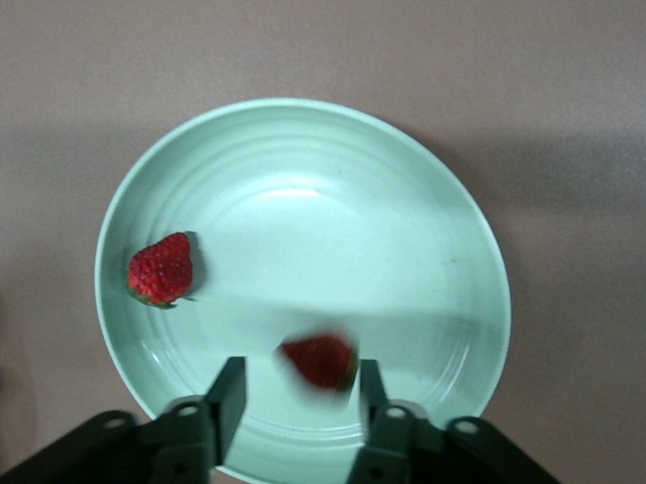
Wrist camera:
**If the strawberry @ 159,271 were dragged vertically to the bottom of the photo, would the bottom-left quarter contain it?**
yes

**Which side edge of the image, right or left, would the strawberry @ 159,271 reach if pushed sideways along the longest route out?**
right

